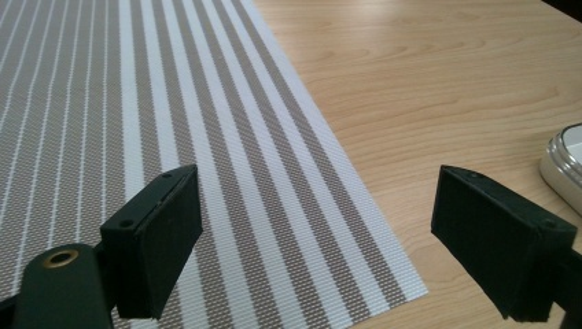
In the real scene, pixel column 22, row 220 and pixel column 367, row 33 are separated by thirty-five centimetres, point to point.
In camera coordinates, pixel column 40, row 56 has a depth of twenty-five centimetres.
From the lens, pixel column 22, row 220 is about sixteen centimetres away.
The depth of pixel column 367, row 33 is thirty-five centimetres.
